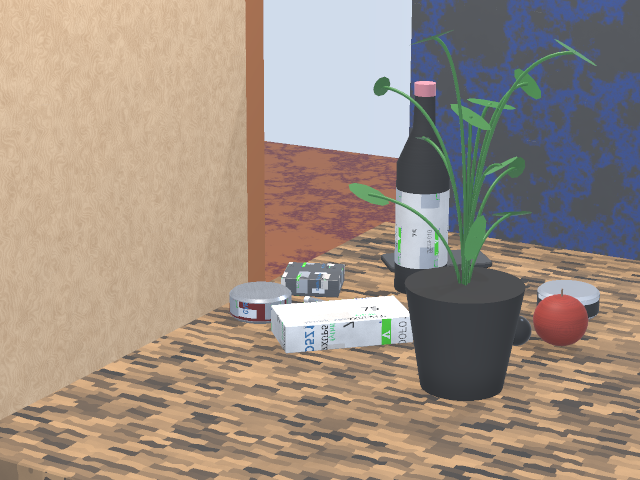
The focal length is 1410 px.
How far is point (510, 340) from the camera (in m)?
1.648
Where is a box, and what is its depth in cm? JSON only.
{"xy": [314, 279], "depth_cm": 200.5}
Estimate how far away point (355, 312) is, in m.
1.838
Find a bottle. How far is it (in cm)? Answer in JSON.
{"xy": [421, 194], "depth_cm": 197.6}
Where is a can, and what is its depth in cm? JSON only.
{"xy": [257, 301], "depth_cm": 189.0}
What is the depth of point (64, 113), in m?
2.057
